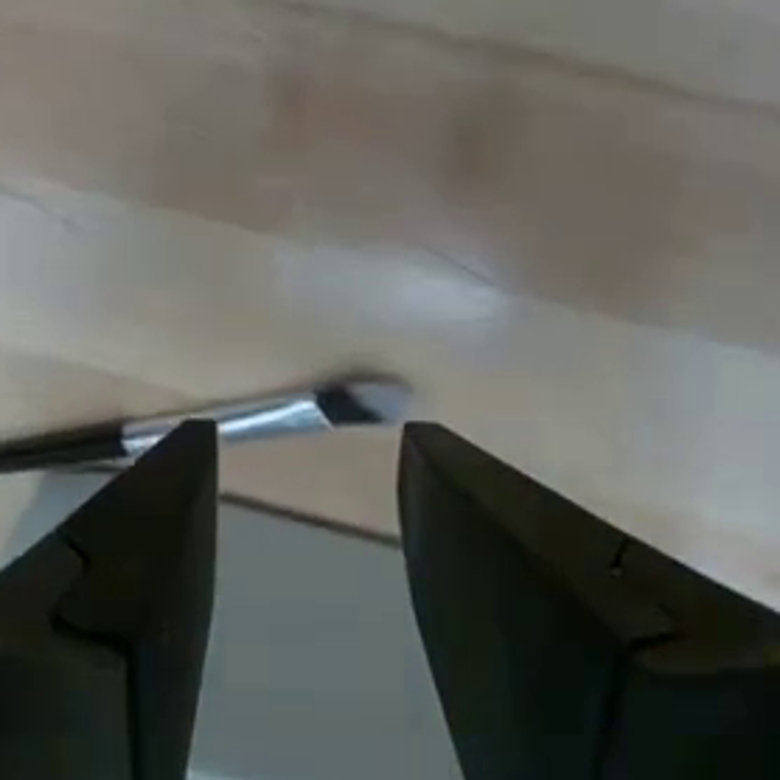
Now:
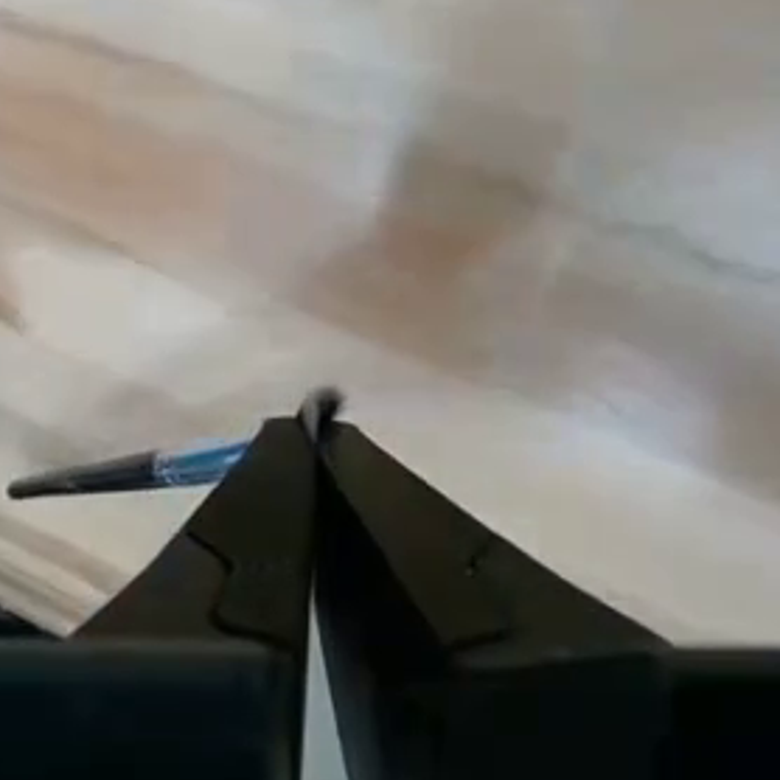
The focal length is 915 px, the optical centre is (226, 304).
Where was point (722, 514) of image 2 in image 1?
[511, 335]
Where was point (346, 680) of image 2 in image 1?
on the gripper
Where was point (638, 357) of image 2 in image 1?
[421, 176]
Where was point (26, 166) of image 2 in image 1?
out of view
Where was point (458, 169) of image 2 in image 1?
out of view
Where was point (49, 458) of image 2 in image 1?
out of view
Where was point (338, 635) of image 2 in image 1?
on the gripper
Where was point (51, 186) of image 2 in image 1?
out of view
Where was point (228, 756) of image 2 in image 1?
on the gripper
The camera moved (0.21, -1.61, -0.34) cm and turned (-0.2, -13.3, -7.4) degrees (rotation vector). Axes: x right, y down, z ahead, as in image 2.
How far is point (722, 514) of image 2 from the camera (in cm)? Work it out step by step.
Match in image 1: (511, 335)
Lens distortion: small
Without the rotation = (511, 335) rotated by (0.2, 13.3, 7.4) degrees = (759, 390)
Shift in y = 390 - 514 = -124 px
Pixels from centre = 390 - 304 = 86 px
Depth = (focal length × move down - pixels from centre × move ahead) / shift = (915 × (-1.61) - 86 × (-0.34)) / (-124) = (-1473.15 - (-29.24)) / (-124) = -1443.91 / (-124) = 11.6 cm
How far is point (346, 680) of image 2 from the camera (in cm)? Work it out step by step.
Match in image 1: it moves with the camera, so can't triangulate
Estimated depth ≈ 8.5 cm
